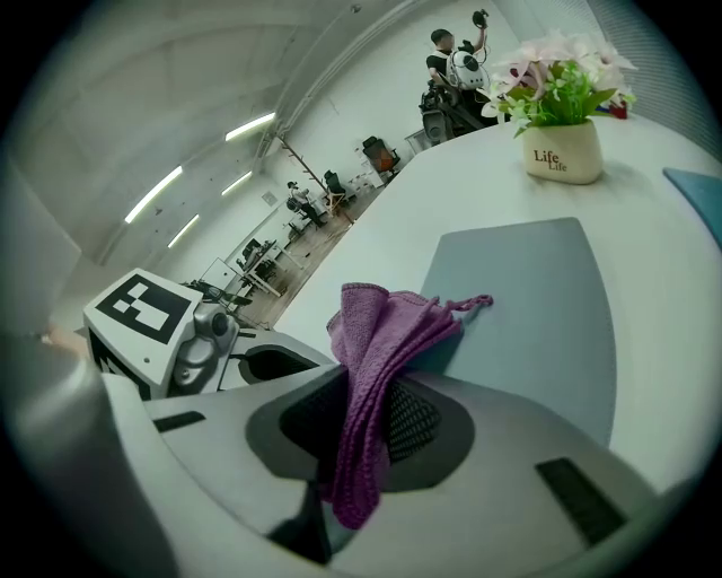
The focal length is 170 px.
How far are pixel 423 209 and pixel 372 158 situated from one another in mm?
4433

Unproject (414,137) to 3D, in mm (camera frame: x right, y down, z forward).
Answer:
(1094, -3160, 2923)

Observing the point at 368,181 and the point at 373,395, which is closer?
the point at 373,395

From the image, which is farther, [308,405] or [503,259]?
[503,259]

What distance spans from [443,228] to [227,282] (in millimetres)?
6289

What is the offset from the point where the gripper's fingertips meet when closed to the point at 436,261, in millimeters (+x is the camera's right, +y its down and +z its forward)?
(86, -78, 70)

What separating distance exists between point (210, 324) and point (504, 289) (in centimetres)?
21.9

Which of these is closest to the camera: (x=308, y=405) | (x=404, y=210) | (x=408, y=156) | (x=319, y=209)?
(x=308, y=405)

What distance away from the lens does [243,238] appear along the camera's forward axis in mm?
4992

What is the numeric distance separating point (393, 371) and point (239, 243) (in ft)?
21.53

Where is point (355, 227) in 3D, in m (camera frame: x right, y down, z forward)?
(-0.021, -0.156, 0.456)

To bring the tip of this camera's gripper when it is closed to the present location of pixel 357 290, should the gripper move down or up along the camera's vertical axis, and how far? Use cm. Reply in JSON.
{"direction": "up", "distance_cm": 4.8}

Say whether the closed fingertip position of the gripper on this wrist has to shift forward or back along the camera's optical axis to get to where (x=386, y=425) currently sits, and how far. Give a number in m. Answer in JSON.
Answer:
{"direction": "back", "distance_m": 0.021}

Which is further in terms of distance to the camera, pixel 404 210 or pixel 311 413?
pixel 404 210

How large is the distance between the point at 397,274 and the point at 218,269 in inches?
252.05

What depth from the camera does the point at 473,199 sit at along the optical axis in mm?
227

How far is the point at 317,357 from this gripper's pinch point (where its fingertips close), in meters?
0.05

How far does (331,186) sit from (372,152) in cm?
147.9

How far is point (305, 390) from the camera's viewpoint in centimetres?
6.9

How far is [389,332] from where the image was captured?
10.3cm

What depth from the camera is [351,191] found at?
458.9 centimetres

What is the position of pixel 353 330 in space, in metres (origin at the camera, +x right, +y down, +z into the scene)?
(-0.006, 0.030, 0.107)

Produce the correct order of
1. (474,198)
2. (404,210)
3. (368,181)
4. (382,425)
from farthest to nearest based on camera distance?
(368,181) → (404,210) → (474,198) → (382,425)

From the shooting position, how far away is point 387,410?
85 mm

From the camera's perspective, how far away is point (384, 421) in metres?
0.09

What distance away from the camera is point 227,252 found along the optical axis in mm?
4743

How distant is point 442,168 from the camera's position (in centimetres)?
39.5
